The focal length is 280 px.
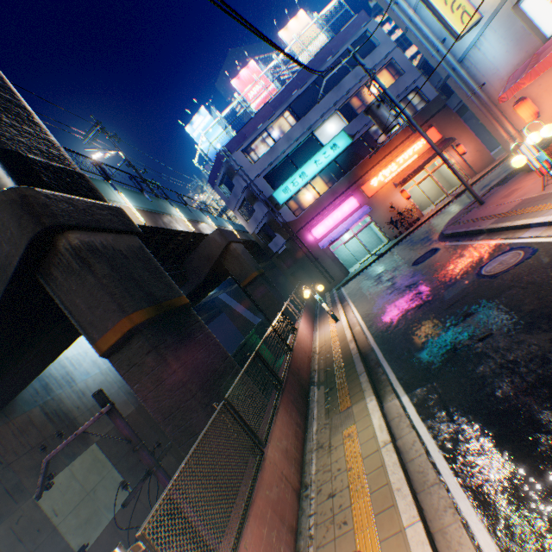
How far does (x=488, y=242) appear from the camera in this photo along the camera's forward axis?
9445mm

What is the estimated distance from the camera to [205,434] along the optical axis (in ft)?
13.8

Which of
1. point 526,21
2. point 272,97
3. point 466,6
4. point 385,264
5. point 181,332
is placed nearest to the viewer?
point 181,332

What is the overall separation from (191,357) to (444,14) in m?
14.8

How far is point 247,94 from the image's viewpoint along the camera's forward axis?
2398cm

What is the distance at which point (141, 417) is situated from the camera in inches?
643

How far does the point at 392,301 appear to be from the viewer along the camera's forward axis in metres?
11.2

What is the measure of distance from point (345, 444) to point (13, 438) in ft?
45.3

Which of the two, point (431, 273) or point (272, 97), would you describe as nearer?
point (431, 273)

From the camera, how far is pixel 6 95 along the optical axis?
9.37 metres

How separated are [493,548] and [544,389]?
219 centimetres

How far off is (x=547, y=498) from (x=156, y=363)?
23.8 ft

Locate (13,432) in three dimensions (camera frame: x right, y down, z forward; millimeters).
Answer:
(-10809, 6443, 11359)

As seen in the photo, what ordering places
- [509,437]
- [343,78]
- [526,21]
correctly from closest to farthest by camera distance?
[509,437], [526,21], [343,78]

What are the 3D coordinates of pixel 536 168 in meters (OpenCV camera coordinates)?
(8.56, -3.53, 9.09)

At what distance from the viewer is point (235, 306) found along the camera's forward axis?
5478 centimetres

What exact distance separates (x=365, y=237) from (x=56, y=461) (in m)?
26.0

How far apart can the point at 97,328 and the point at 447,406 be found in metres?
8.00

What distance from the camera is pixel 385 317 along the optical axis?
10234 millimetres

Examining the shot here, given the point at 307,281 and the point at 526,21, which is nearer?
the point at 526,21

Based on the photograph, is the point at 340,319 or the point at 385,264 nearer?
the point at 340,319

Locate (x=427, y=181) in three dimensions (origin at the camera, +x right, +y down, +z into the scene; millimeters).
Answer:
(13848, -8640, 25250)

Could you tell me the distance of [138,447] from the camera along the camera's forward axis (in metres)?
5.52
